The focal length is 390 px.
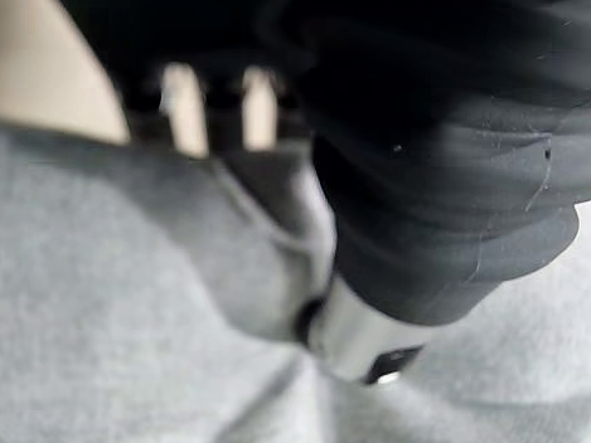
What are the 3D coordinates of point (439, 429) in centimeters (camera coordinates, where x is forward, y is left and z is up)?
(10.0, -3.7, -5.4)

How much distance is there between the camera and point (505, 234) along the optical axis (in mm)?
66

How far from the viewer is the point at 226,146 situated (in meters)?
0.115

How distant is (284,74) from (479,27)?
0.164 ft

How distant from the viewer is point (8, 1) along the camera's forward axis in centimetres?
18.2

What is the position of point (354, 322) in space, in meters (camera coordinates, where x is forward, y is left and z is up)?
(0.078, -0.012, -0.020)

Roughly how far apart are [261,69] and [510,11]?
64 mm

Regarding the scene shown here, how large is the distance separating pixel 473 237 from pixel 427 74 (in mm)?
26

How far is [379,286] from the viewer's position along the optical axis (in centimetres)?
6.8

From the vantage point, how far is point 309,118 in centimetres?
7.1

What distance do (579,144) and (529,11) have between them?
0.022 metres

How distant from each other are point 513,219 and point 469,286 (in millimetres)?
12

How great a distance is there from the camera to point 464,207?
0.062 metres

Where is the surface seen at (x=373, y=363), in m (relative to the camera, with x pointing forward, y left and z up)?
(0.084, -0.017, -0.031)

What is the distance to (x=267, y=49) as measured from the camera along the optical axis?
94 millimetres

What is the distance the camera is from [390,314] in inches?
2.83

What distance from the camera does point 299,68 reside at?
0.081 meters

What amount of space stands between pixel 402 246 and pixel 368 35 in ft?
0.104
